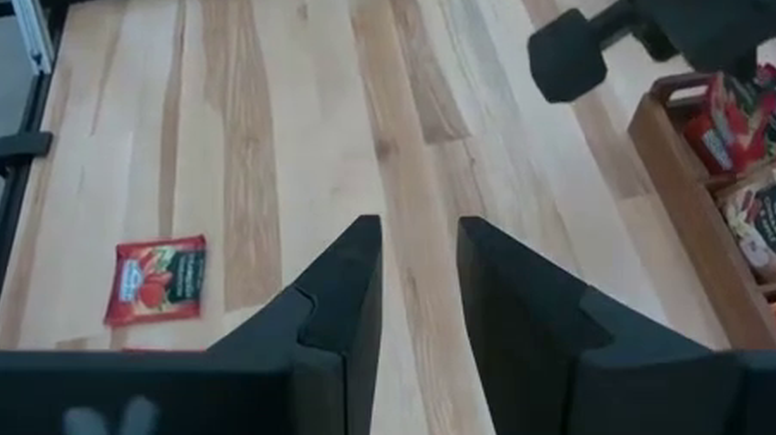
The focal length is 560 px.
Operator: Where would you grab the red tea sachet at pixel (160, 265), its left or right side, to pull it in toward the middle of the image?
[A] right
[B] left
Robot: A
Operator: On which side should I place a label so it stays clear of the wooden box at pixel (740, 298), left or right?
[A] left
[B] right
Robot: A
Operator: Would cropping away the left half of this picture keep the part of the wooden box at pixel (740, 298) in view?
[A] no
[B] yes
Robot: B
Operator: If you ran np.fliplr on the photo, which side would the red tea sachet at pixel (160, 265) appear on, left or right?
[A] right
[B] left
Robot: A
